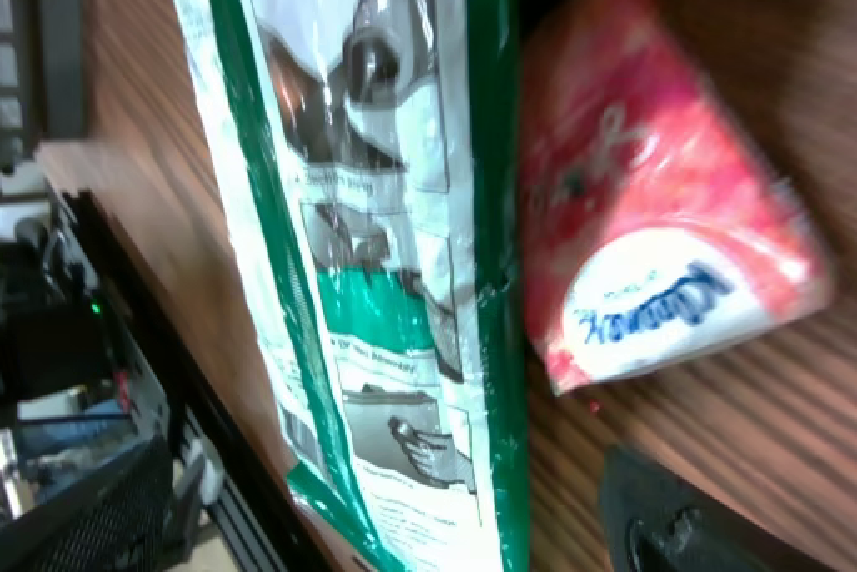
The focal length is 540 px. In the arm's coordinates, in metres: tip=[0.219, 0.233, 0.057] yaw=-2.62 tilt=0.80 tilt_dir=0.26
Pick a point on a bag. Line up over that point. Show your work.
Bag: pixel (354, 64)
Going straight down, the gripper lands at: (513, 393)
Gap right in the picture ≈ -0.023 m
Gap up in the picture ≈ 0.070 m
Picture right, in the arm's axes = (cos(yaw), sin(yaw)) = (cos(-2.62), sin(-2.62)) = (-0.867, -0.498)
Picture up, in the arm's axes = (-sin(yaw), cos(yaw)) = (0.498, -0.867)
Move = gap right × picture right + gap up × picture up = -0.023 × (-0.867, -0.498) + 0.070 × (0.498, -0.867) = (0.055, -0.049) m
Target = tip + move = (0.219, 0.233) + (0.055, -0.049) = (0.274, 0.184) m
Length of the move = √(0.055² + (-0.049)²) = 0.074 m
Lined up before the move (within 0.02 m)? 0.074 ≥ 0.02, so no
